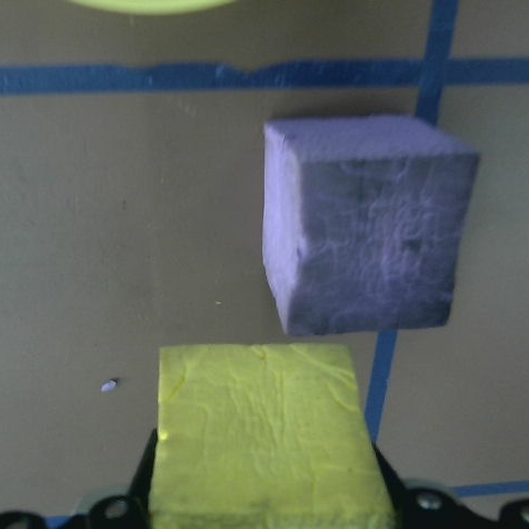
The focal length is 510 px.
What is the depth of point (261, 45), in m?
0.188
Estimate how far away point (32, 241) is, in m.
0.217
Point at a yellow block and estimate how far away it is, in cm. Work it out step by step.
Location: (265, 446)
Edges: (159, 436), (367, 436)
Size in the image = 367 - 159 = 208 px
Real size ≈ 5.3 cm
Distance = focal length × real size / size in the image = 510 × 5.3 / 208 = 13.0 cm
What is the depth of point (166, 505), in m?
0.113
